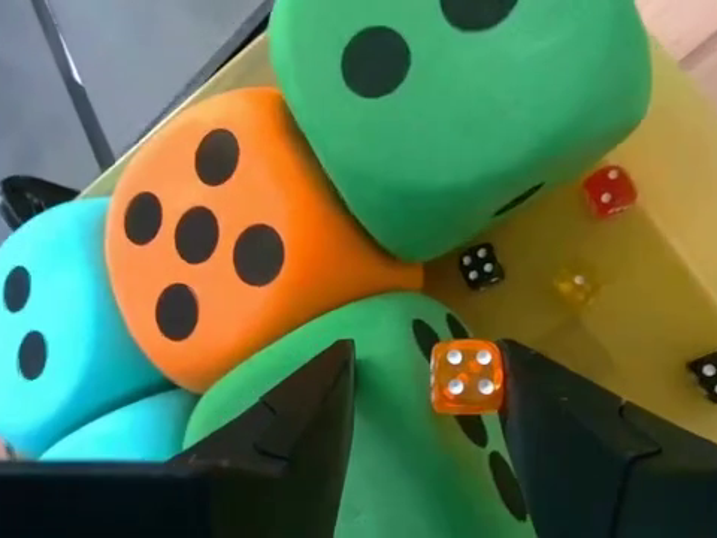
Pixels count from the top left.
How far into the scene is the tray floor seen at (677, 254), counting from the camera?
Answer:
The tray floor seen at (677, 254) lies at roughly 157 mm from the camera.
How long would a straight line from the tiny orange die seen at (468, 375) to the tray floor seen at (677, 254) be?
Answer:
In the real scene, the tiny orange die seen at (468, 375) and the tray floor seen at (677, 254) are separated by 108 mm, point to point.
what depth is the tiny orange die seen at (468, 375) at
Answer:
The tiny orange die seen at (468, 375) is at a depth of 96 mm.
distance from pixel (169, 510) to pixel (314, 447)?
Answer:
The estimated distance from pixel (314, 447) to pixel (169, 510) is 35 mm.
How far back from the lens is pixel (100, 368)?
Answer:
From where the picture was taken, pixel (100, 368) is about 148 mm away.
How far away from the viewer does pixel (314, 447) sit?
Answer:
Pixel (314, 447) sits 69 mm from the camera.
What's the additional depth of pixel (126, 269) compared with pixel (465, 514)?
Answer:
Subtracting the depth of pixel (465, 514) from that of pixel (126, 269) gives 47 mm.
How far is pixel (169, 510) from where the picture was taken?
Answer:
The z-distance from the camera to pixel (169, 510) is 36 mm.
